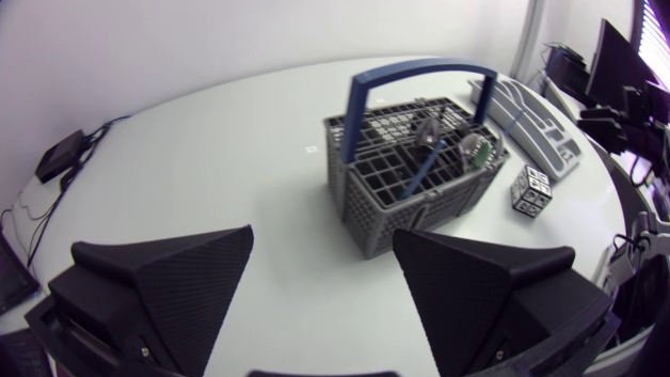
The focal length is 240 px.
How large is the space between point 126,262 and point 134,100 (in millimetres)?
775

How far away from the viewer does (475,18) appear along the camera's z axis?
73.3cm

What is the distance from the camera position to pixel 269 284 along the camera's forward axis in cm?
27.7

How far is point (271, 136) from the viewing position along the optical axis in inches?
17.81

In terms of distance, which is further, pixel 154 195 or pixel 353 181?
pixel 154 195

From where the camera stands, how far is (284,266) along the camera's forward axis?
294mm

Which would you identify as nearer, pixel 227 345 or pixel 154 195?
pixel 227 345

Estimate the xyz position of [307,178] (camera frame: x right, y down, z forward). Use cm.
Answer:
(-4.4, -1.5, 38.7)

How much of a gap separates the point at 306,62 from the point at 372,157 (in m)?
0.57

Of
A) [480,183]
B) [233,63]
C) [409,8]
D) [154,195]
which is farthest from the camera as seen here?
[409,8]

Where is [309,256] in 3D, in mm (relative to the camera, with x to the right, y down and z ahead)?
(-32, 89, 303)

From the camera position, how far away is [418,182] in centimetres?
22.1

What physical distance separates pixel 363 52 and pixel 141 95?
2.406 feet

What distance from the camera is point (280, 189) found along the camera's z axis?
37.1cm

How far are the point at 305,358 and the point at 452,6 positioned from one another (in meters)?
1.12

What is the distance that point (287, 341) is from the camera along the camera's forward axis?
0.766 ft

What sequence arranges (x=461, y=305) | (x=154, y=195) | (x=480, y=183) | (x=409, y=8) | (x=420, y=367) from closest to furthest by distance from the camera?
1. (x=461, y=305)
2. (x=420, y=367)
3. (x=480, y=183)
4. (x=154, y=195)
5. (x=409, y=8)

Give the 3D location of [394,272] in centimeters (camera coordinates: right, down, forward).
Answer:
(7.6, 10.8, 29.1)

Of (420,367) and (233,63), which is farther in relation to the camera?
(233,63)

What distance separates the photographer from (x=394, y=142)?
262mm

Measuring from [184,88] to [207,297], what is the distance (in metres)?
0.72

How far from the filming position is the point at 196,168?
0.40 m

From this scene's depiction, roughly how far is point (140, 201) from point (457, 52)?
4.003 feet
